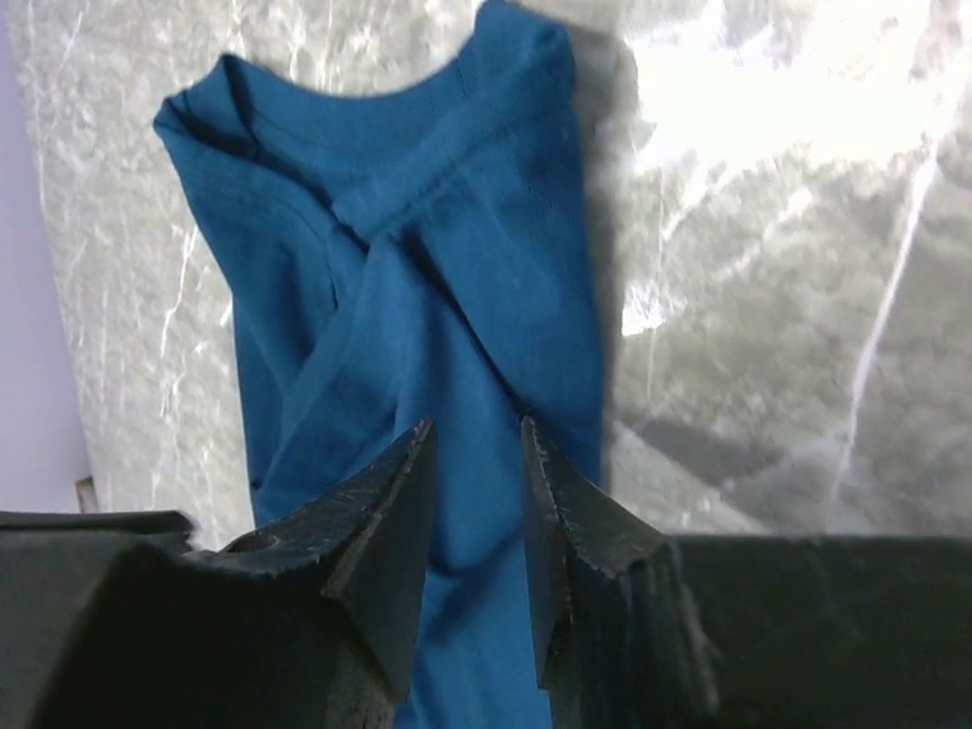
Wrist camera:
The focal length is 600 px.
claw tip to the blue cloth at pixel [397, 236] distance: 66 mm
